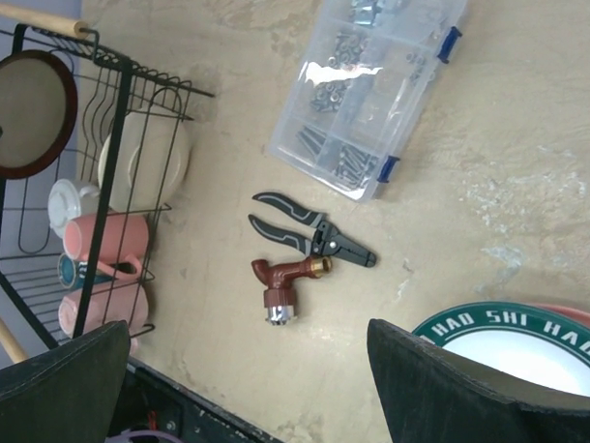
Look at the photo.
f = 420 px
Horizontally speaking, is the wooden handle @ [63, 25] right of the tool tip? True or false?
false
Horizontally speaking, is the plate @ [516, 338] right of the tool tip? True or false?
true
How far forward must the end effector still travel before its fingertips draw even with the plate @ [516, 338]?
about 0.098 m
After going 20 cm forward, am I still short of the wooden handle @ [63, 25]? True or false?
true
